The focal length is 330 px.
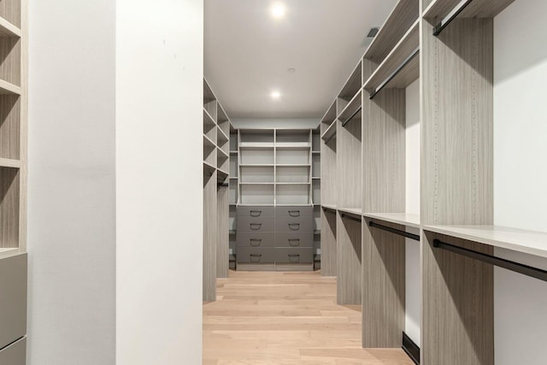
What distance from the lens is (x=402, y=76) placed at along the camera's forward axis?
2123 millimetres

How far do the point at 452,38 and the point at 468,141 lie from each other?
0.46 meters

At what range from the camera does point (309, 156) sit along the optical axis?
5246 mm

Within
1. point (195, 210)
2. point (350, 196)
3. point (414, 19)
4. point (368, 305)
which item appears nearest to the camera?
point (195, 210)

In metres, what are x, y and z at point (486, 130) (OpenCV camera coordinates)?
(0.92, -0.23, 1.42)

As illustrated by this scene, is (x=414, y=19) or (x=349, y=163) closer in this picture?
(x=414, y=19)

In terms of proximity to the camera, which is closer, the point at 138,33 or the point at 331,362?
the point at 138,33

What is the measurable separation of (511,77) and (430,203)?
589mm

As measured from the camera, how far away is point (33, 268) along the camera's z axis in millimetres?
723

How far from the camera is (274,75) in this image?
11.7 ft

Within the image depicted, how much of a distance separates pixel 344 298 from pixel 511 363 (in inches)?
81.6

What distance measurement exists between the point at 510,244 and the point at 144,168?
101cm

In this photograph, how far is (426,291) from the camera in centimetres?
144

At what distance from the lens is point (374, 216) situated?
82.8 inches

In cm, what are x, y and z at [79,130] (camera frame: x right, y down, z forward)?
(-42, -11, 72)

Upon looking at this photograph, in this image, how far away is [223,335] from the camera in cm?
257

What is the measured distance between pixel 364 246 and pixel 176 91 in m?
1.81

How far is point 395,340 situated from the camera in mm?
2371

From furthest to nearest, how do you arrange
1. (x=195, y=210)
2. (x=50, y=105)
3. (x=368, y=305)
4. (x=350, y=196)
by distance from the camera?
(x=350, y=196)
(x=368, y=305)
(x=195, y=210)
(x=50, y=105)

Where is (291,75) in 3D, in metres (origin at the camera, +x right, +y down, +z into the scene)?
(0.19, -1.16, 3.56)

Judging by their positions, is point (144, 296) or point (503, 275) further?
point (503, 275)

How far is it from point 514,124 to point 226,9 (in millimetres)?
1913

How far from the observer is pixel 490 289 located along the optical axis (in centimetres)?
142
